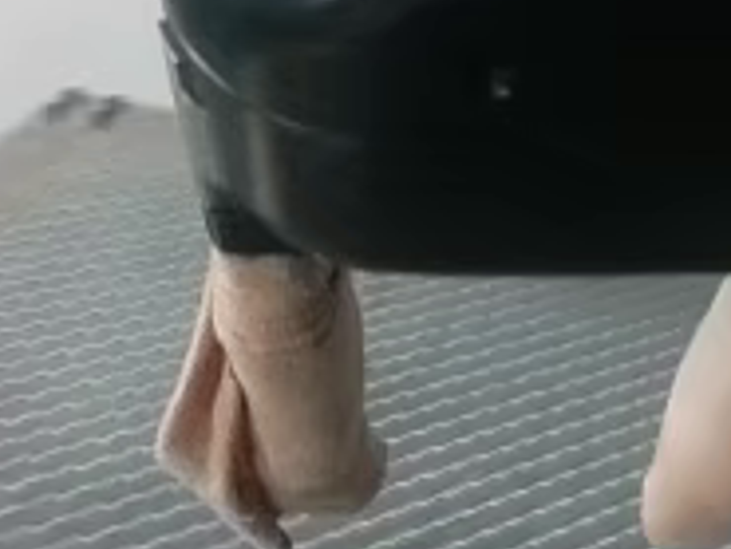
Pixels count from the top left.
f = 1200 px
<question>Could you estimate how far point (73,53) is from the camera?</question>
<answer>49.2 in</answer>
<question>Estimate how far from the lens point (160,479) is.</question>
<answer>19.0 in</answer>
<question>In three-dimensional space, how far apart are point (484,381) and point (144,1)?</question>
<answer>29.8 in</answer>
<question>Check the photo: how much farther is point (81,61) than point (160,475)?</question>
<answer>30.2 in</answer>
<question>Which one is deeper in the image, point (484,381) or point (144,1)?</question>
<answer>Point (144,1)</answer>
